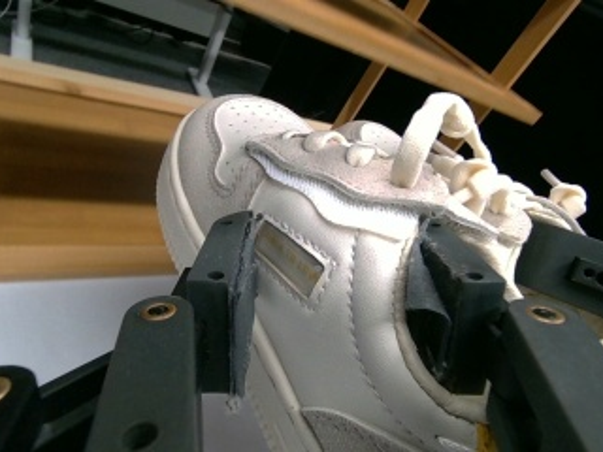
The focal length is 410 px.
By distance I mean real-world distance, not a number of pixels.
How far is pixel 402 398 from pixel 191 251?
0.07m

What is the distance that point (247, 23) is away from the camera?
2025 millimetres

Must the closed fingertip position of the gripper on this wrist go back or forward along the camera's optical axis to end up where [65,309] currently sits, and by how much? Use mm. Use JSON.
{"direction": "forward", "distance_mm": 118}

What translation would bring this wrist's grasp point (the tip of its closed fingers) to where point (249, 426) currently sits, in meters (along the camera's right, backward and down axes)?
(-0.037, -0.124, 0.110)

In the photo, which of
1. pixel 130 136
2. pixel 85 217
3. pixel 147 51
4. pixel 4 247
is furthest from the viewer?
pixel 147 51

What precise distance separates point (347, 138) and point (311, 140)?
0.03 m

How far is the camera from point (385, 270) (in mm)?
90

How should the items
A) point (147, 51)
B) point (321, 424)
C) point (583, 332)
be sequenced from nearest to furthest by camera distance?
point (583, 332)
point (321, 424)
point (147, 51)

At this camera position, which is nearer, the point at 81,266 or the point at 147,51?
the point at 81,266

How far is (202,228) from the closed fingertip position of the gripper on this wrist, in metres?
0.04

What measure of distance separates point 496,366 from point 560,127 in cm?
119.2

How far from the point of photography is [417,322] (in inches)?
3.28

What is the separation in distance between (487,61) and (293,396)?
55.12 inches

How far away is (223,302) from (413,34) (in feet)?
1.13

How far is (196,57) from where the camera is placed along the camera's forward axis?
2.20 metres

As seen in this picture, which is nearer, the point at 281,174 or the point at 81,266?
the point at 281,174

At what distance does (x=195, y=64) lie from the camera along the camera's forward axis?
2123mm

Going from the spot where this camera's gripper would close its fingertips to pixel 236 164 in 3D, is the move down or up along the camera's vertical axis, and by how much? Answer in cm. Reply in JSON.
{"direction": "up", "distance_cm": 2.6}

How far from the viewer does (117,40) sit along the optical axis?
76.22 inches

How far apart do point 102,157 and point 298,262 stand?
0.30m

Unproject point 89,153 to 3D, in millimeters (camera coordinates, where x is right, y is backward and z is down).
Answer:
(-173, -328, -59)

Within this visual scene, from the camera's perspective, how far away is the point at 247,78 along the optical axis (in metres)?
2.23

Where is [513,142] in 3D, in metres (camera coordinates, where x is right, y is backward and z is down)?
(0.576, -1.122, -0.229)

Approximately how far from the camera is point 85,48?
1.75 metres

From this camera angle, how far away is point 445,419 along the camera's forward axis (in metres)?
0.08

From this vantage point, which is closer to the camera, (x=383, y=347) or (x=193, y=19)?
(x=383, y=347)

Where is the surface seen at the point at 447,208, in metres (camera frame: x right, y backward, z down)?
(0.035, -0.098, -0.004)
